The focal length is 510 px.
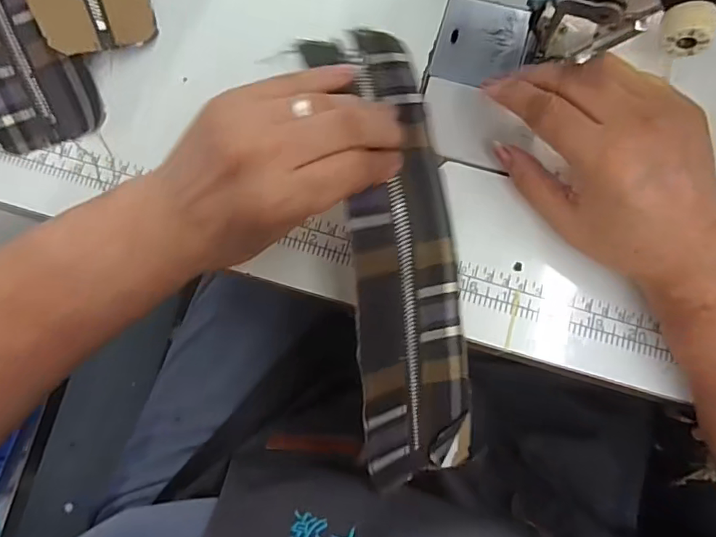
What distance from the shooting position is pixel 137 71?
338 mm

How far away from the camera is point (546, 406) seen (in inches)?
18.67

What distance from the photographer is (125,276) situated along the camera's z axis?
0.802 ft

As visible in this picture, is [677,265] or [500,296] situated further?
[500,296]

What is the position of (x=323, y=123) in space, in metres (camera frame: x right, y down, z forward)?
(-0.015, -0.065, 0.230)

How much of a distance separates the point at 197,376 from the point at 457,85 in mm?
333

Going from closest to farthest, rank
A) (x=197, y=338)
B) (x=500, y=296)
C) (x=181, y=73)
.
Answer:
(x=500, y=296) → (x=181, y=73) → (x=197, y=338)

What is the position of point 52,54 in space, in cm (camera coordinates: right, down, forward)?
(-18.7, -13.1, 31.5)

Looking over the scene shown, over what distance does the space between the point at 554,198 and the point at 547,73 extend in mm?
68

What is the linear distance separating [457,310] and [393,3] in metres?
0.22

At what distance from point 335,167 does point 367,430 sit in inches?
5.66

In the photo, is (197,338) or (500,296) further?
(197,338)

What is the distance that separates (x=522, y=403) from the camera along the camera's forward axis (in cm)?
47.7

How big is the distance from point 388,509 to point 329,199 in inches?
6.76

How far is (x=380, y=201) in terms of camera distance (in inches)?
10.67

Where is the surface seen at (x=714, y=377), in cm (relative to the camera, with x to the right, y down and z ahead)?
(18.0, 5.5, 25.9)

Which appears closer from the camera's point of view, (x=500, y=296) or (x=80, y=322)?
(x=80, y=322)

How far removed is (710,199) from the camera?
26.2cm

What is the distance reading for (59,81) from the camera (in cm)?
32.1

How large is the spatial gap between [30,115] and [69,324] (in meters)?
0.16

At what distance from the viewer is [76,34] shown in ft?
1.03

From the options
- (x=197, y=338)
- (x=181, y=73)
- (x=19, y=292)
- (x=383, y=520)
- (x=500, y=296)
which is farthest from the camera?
(x=197, y=338)

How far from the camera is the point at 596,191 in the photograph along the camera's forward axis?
0.850ft
